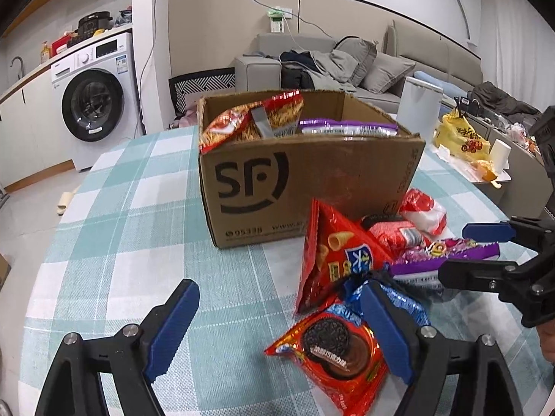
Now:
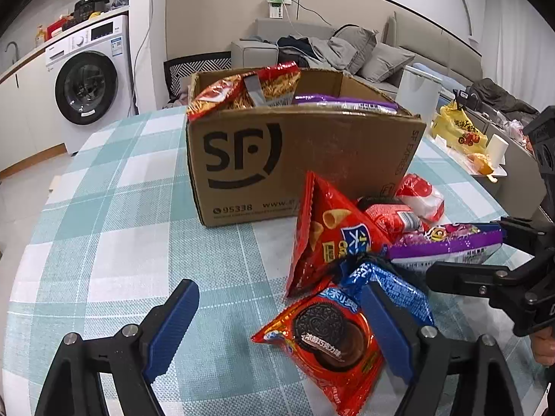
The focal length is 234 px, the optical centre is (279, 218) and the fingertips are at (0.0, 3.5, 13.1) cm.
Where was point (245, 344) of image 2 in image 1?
[258, 357]
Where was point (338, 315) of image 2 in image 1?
[343, 329]
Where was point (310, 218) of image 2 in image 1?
[316, 242]
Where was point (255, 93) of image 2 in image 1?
[262, 123]
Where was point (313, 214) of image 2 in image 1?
[319, 238]
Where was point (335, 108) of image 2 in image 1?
[337, 134]
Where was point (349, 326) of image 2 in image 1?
[353, 339]
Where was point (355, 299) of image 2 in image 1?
[359, 314]
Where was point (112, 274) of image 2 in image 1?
[130, 294]
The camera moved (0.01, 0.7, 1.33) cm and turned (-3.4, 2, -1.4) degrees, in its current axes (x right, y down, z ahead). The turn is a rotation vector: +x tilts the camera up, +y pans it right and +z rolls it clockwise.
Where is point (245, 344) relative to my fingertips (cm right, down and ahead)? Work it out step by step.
In image 1: (258, 357)
Lens distortion: too large to triangulate
Depth by eye ≈ 14.2 cm
Right of the camera ≈ -2.4 cm
Down from the camera ≈ 8.6 cm
From the fingertips = (right, down, depth) − fingertips = (-2.4, 8.6, 14.2) − (0.0, 3.5, 13.1) = (-2.4, 5.1, 1.1) cm
Is that point where the fingertips would close? no
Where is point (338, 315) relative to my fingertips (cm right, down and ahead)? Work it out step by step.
In image 1: (343, 329)
Lens distortion: too large to triangulate
Depth by eye ≈ 12.7 cm
Right of the camera ≈ 3.5 cm
Down from the camera ≈ 5.7 cm
From the fingertips = (right, down, depth) − fingertips = (3.5, 5.7, 12.7) − (0.0, 3.5, 13.1) = (3.5, 2.2, -0.4) cm
Is that point where the fingertips would close? no
